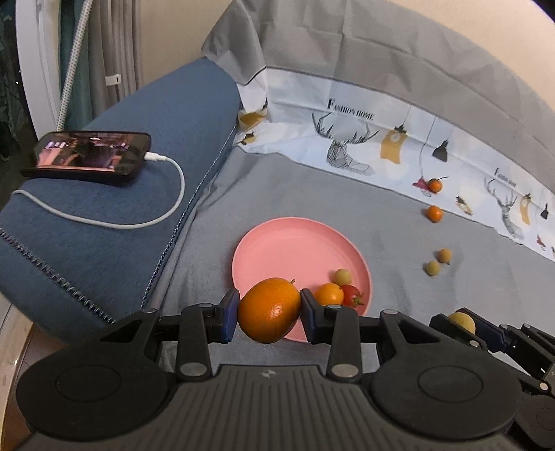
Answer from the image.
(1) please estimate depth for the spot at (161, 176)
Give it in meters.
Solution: 0.267 meters
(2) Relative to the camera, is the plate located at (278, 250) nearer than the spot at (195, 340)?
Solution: No
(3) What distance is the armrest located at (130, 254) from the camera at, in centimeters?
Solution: 22.6 centimeters
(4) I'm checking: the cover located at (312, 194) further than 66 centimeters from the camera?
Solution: No
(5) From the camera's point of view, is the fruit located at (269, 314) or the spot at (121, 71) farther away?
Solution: The spot at (121, 71)
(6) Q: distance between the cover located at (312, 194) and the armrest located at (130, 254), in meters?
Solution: 0.357 meters
